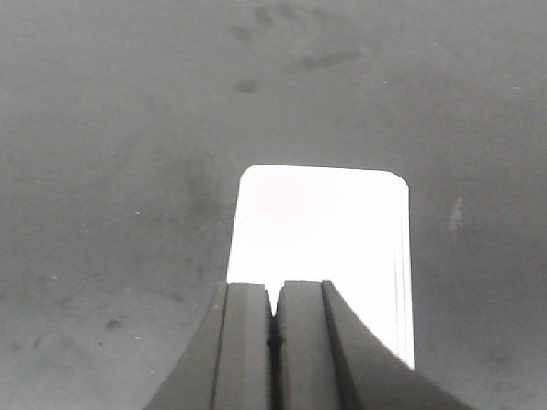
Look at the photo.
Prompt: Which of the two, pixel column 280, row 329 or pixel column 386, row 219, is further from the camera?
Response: Pixel column 386, row 219

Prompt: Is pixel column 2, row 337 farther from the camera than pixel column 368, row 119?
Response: No

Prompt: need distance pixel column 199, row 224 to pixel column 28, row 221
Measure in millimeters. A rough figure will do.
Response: 159 millimeters

